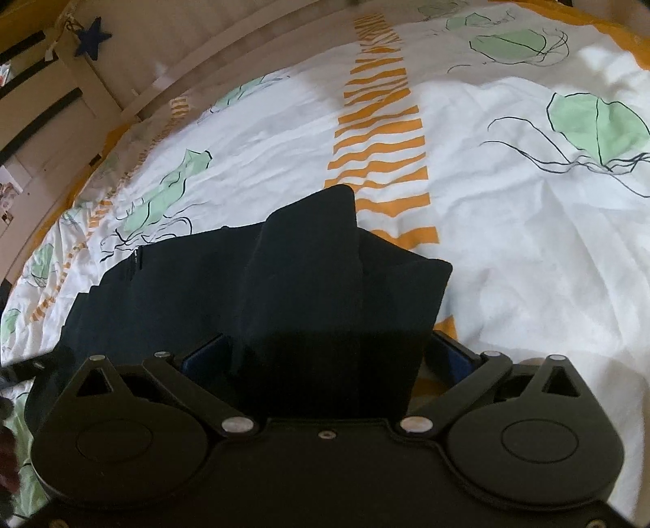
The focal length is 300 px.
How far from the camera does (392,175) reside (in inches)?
8.89

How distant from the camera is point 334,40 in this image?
2.171ft

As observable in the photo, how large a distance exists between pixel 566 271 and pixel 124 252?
0.513 m

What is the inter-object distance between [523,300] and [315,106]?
1.302 feet

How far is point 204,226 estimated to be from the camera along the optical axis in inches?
12.13

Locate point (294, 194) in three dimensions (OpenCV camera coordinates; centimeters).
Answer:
(-2.9, -6.7, 27.0)

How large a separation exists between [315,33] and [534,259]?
100.6cm

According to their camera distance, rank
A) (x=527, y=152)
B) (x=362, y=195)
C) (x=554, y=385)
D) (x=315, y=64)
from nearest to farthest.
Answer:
(x=554, y=385), (x=527, y=152), (x=362, y=195), (x=315, y=64)

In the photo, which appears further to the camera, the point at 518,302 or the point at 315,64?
the point at 315,64

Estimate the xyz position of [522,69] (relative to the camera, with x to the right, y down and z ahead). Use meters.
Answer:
(0.215, -0.219, 0.226)

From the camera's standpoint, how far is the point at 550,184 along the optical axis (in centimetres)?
13.6

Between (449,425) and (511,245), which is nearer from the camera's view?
(449,425)

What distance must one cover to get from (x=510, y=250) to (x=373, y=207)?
0.341ft

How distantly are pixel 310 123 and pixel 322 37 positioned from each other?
0.618 meters

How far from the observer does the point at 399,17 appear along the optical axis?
59.1cm

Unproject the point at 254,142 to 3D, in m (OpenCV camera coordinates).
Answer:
(-0.107, -0.186, 0.412)

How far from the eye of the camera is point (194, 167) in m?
0.501

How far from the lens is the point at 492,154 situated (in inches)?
7.03

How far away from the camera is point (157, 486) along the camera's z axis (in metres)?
0.036

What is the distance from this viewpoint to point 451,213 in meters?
0.169

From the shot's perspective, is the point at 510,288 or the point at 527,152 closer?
the point at 510,288

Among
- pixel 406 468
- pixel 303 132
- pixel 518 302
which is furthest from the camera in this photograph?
pixel 303 132

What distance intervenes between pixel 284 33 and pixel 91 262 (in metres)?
0.956
